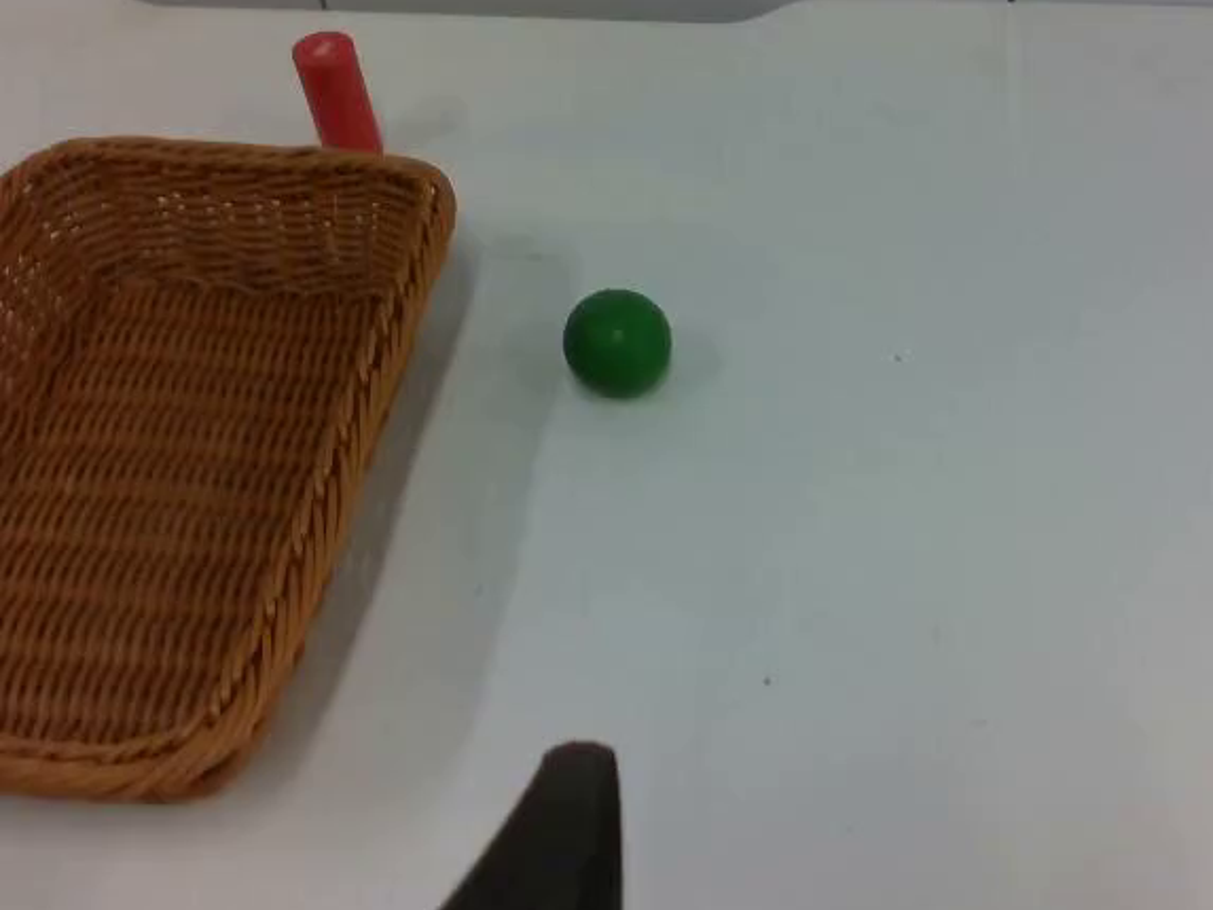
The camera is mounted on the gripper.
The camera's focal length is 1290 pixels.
the green ball seen at (614, 339) width (real): 1.7 in.
direct distance the red cylinder seen at (333, 96)–the basket seen at (403, 343): 7.1 in.
the green ball seen at (614, 339) depth from viewpoint: 19.4 in.
